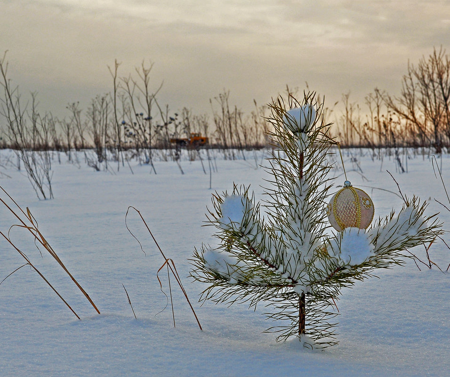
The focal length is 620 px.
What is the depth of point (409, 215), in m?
0.93
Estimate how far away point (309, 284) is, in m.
0.94
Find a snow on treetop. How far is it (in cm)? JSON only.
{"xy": [300, 118], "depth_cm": 91.7}
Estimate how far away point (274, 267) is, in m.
0.94
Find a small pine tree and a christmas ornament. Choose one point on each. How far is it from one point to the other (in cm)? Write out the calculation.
Small pine tree: at (300, 234), depth ≈ 94.9 cm
Christmas ornament: at (350, 208), depth ≈ 95.2 cm
Gap across the image ≈ 8.7 cm
Depth gap = 95.2 - 94.9 = 0.3 cm
Distance = √(gap across the image² + depth gap²) = √(8.7² + 0.3²) = 8.7 cm
